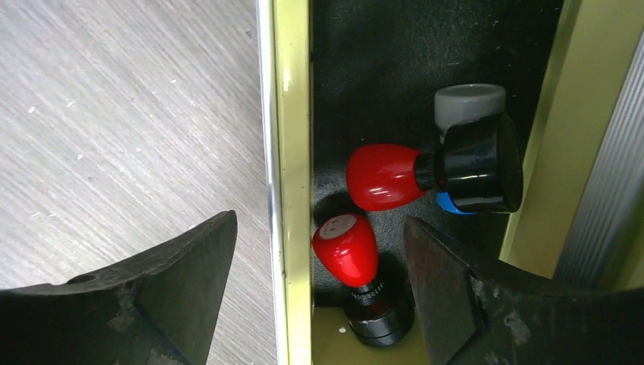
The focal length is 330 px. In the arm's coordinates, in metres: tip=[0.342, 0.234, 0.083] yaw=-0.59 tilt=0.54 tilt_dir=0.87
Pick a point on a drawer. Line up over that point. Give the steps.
Drawer: pixel (292, 152)
Spot straight below the gripper: (312, 179)
Offset right in the picture ~ -0.010 m
Offset up in the picture ~ 0.033 m
Picture right, in the arm's axes = (cos(yaw), sin(yaw)) = (cos(-0.59), sin(-0.59)) = (0.831, -0.556)
Picture up, in the arm's axes = (-sin(yaw), cos(yaw)) = (0.556, 0.831)
Move = offset right * picture right + offset up * picture up = -0.010 * (0.831, -0.556) + 0.033 * (0.556, 0.831) = (0.010, 0.033) m
New position = tip + move = (0.342, 0.234) + (0.010, 0.033) = (0.352, 0.267) m
Length of the move = sqrt(0.010**2 + 0.033**2) = 0.034 m
Lined up already (within 0.02 m)? 0.034 >= 0.02, so no
